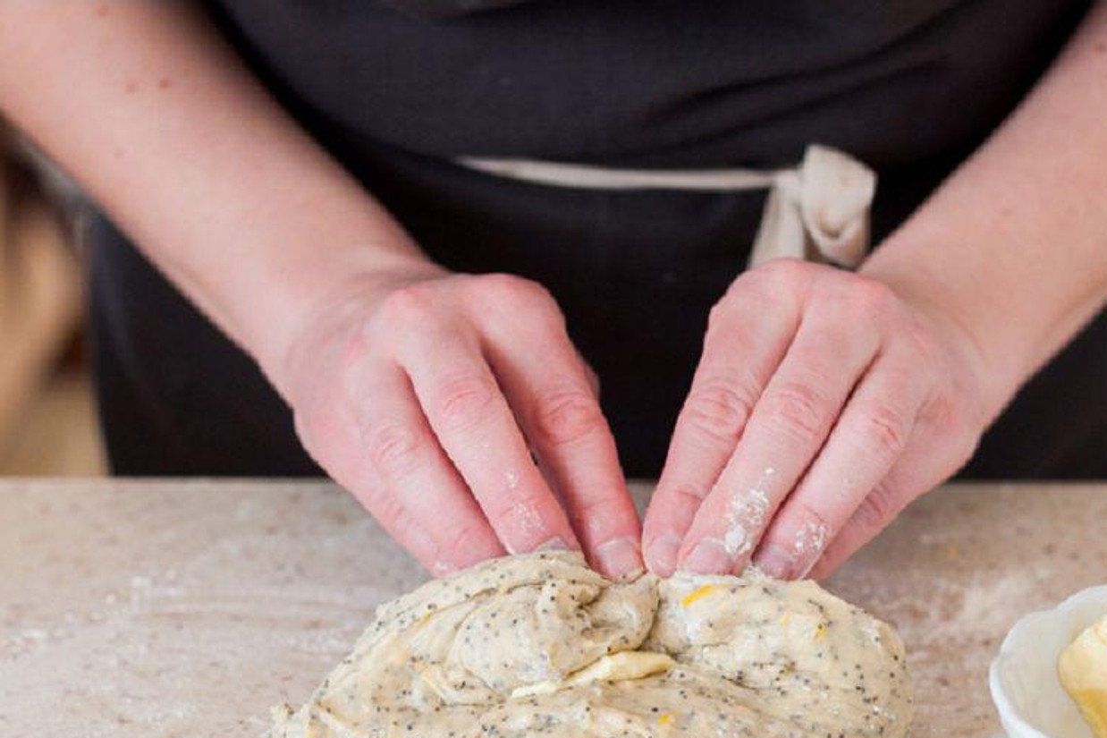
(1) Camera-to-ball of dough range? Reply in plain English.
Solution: Close to 33.0 inches.
